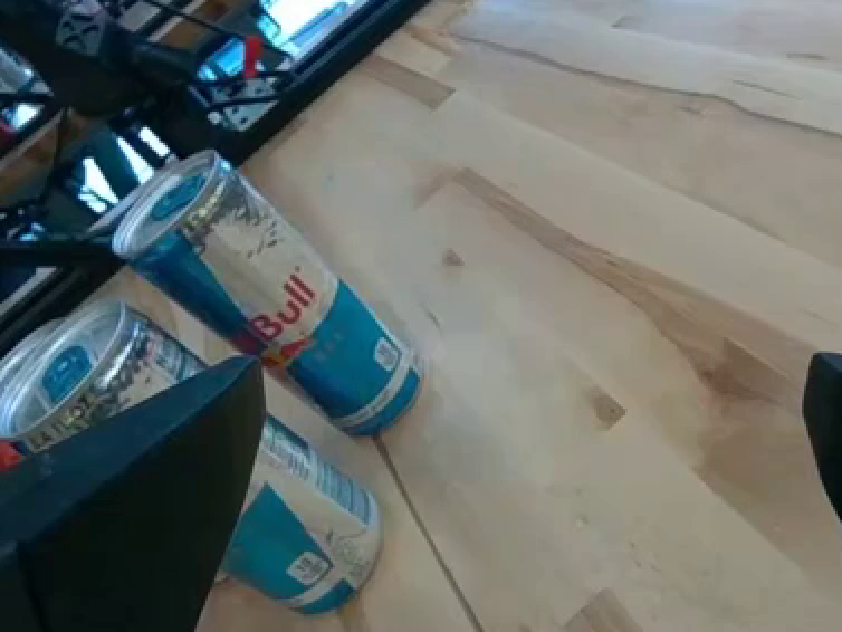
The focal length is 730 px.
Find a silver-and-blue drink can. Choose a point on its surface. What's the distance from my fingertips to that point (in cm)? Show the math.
Where the fingertips would meet: pixel (547, 400), depth ≈ 10.9 cm
Silver-and-blue drink can: pixel (206, 240), depth ≈ 25.6 cm
Forward = object depth − fingertip depth = 25.6 − 10.9 = 14.7 cm
Right of the fingertips ≈ -10.5 cm
Down from the fingertips ≈ -3.1 cm
Straight-line distance = √(forward² + right² + down²) = √(14.7² + (-10.5)² + (-3.1)²) = 18.3 cm
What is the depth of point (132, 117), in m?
0.646
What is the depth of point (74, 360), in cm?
22.2
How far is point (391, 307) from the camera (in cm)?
39.6
